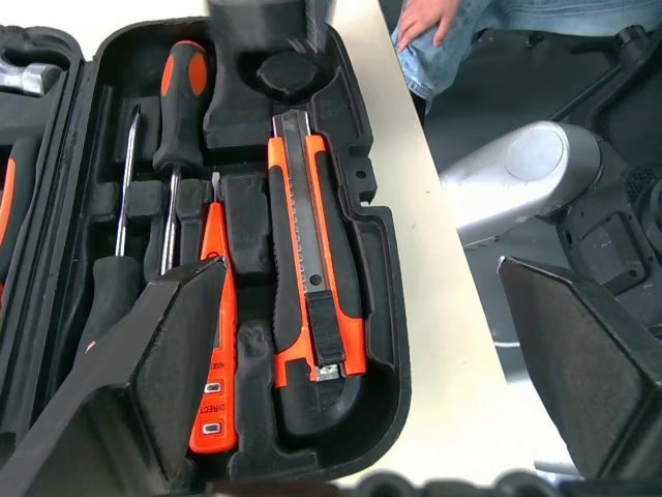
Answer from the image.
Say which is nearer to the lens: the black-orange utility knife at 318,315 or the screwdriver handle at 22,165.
Looks like the black-orange utility knife.

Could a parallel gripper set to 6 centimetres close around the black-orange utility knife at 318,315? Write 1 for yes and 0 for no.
1

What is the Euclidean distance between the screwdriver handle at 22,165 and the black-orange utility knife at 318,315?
Best guess: 16.0 centimetres.

